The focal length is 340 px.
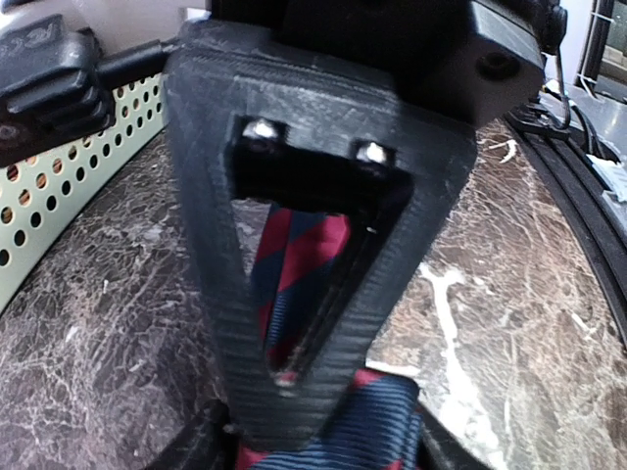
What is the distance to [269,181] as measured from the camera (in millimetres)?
73

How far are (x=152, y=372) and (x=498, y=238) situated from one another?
0.177 meters

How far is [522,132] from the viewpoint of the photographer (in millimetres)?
266

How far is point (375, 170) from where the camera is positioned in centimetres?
6.2

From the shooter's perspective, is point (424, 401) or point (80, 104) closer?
point (80, 104)

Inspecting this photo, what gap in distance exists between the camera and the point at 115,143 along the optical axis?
20.4cm

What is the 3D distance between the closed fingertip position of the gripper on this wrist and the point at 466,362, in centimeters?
6.2

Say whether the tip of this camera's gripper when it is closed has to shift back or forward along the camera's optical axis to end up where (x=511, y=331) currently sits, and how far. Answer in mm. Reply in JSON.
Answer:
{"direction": "forward", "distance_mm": 27}

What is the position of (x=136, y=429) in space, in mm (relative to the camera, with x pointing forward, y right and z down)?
(94, -59, 67)

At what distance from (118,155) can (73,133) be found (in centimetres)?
15.5

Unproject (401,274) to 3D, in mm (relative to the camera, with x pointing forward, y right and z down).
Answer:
(64, 19, 8)

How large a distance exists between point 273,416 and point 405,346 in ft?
0.241

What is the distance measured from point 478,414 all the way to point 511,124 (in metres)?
0.287

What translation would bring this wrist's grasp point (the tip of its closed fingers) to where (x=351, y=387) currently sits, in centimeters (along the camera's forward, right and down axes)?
(-2.3, 0.8, -2.0)

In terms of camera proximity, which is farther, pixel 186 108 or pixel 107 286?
pixel 107 286

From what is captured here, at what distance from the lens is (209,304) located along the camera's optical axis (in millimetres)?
58

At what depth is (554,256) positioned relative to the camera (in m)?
0.149

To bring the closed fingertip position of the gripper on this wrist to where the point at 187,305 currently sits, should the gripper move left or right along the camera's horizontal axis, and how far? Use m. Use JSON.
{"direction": "left", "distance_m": 0.052}

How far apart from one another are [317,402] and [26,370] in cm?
13.4

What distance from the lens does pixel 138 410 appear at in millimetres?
99

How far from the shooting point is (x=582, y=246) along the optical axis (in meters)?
0.154

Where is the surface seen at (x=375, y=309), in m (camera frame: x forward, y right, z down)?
(0.064, 0.014, 0.014)

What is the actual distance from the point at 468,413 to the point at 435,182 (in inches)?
3.39

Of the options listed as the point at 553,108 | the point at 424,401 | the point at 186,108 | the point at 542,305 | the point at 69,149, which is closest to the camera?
the point at 186,108

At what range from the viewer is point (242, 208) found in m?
0.182

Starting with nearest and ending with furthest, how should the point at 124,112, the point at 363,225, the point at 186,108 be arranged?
the point at 186,108 → the point at 363,225 → the point at 124,112

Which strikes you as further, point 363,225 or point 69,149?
point 69,149
